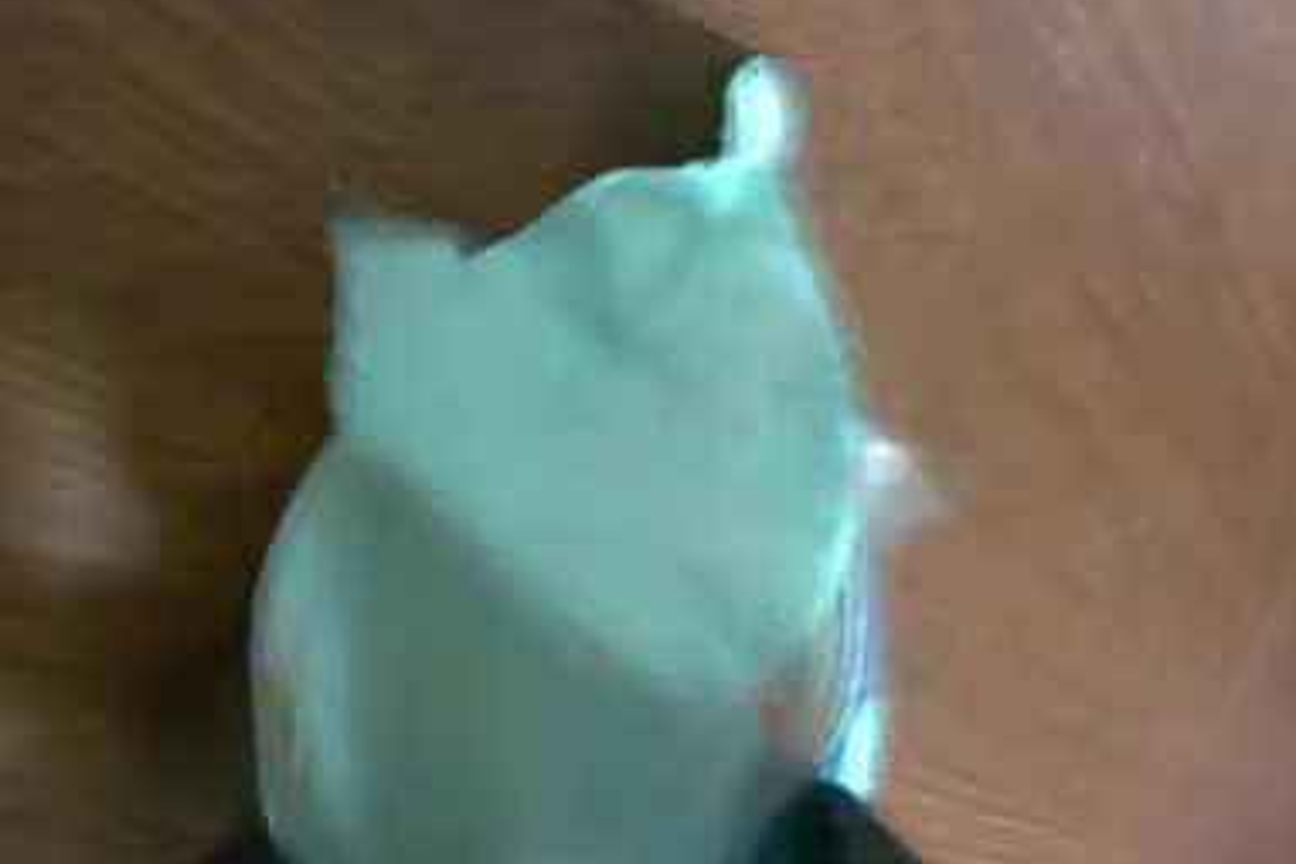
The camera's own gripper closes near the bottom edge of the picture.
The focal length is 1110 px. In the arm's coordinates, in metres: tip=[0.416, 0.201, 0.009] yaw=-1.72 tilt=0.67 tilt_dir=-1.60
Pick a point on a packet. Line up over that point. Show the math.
Packet: at (576, 586)
Where the gripper would land: (528, 850)
Gap right in the picture ≈ -0.001 m
Gap up in the picture ≈ 0.027 m
Picture right, in the arm's axes = (cos(yaw), sin(yaw)) = (cos(-1.72), sin(-1.72)) = (-0.149, -0.989)
Picture up, in the arm's axes = (-sin(yaw), cos(yaw)) = (0.989, -0.149)
Move = gap right × picture right + gap up × picture up = -0.001 × (-0.149, -0.989) + 0.027 × (0.989, -0.149) = (0.027, -0.003) m
Goal = tip + move = (0.416, 0.201) + (0.027, -0.003) = (0.443, 0.198) m
Distance to move = √(0.027² + (-0.003)²) = 0.027 m
Lined up before moving (within 0.02 m)? 0.027 ≥ 0.02, so no
